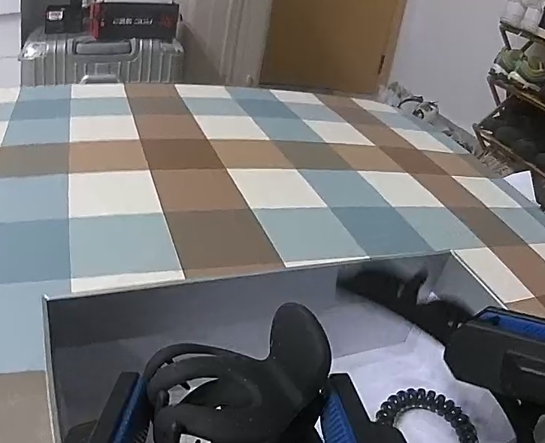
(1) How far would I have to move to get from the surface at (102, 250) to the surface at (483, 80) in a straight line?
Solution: That's roughly 78.1 in.
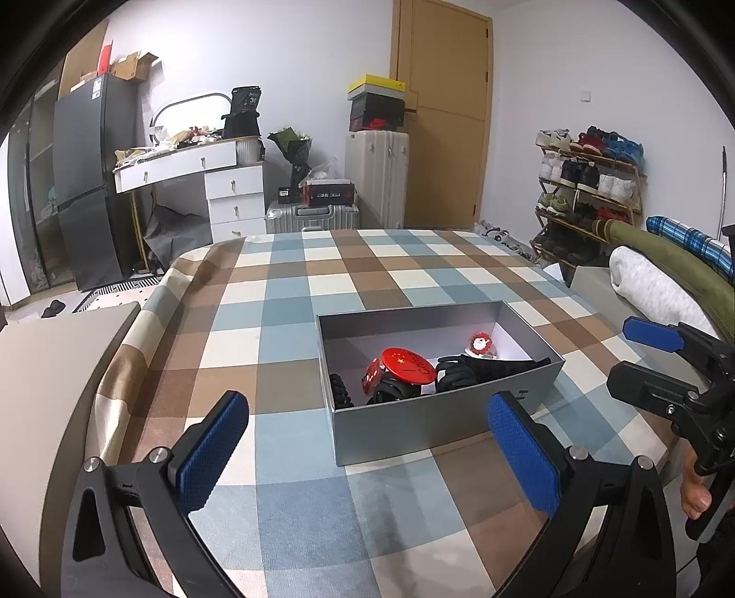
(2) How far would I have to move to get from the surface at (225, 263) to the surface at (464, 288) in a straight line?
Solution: That's roughly 16.2 in.
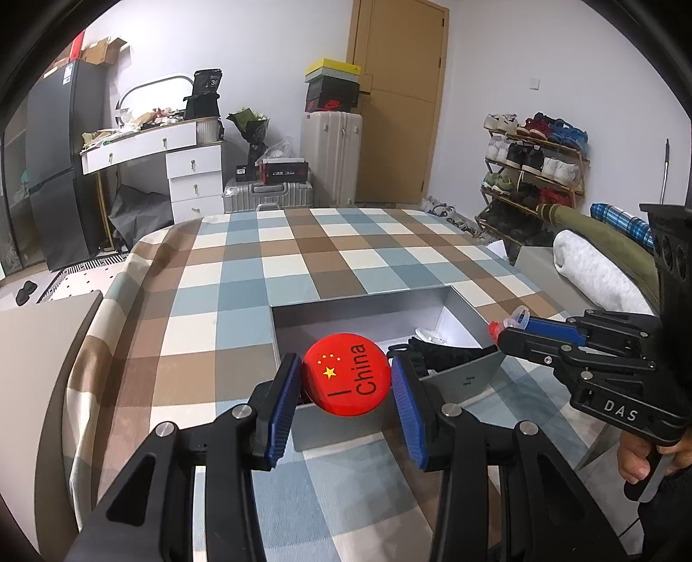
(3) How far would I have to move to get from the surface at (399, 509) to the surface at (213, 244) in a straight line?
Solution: That's roughly 18.5 in.
